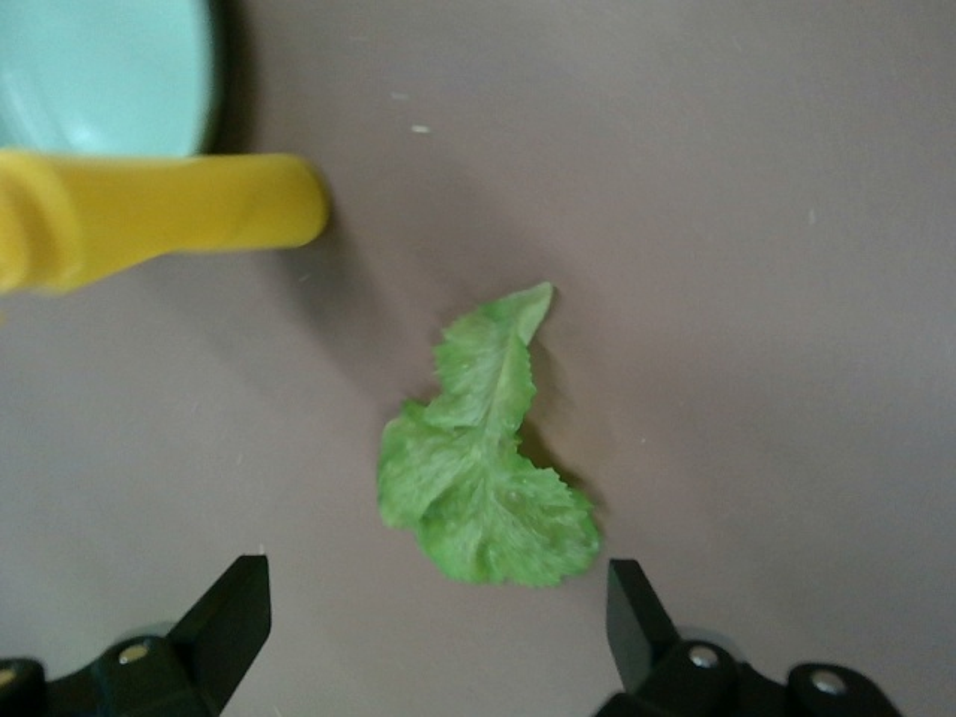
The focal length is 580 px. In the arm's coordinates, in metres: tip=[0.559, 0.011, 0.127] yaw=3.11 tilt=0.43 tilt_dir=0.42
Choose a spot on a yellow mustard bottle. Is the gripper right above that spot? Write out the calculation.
Yellow mustard bottle: pixel (157, 215)
Spot straight below the gripper: (557, 411)
Error right in the image ≈ -0.128 m
Error up in the image ≈ 0.096 m
Image right, in the arm's axes = (cos(yaw), sin(yaw)) = (cos(3.11), sin(3.11)) = (-1.000, 0.032)
Image up, in the arm's axes = (-sin(yaw), cos(yaw)) = (-0.032, -1.000)
Move = error right × image right + error up × image up = -0.128 × (-1.000, 0.032) + 0.096 × (-0.032, -1.000) = (0.125, -0.100) m
Goal = tip + move = (0.559, 0.011) + (0.125, -0.100) = (0.684, -0.089) m
Distance to move = √(0.125² + (-0.100)²) = 0.160 m
Lined up (within 0.02 m)? 0.160 ≥ 0.02, so no
